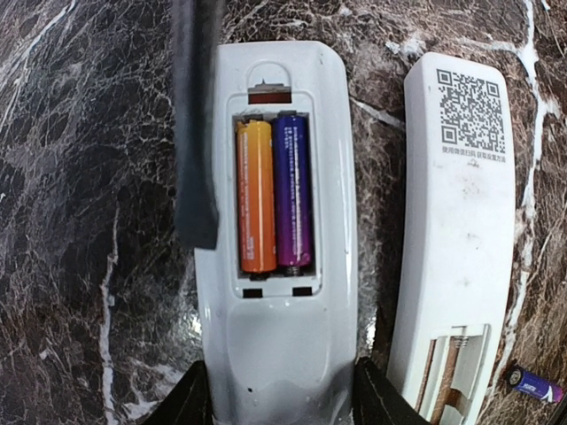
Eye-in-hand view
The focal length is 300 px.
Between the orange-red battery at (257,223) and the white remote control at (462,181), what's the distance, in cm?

6.2 cm

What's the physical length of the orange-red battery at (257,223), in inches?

1.6 in

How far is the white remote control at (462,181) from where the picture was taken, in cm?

7.9 cm

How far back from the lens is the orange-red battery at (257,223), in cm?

8.1 cm

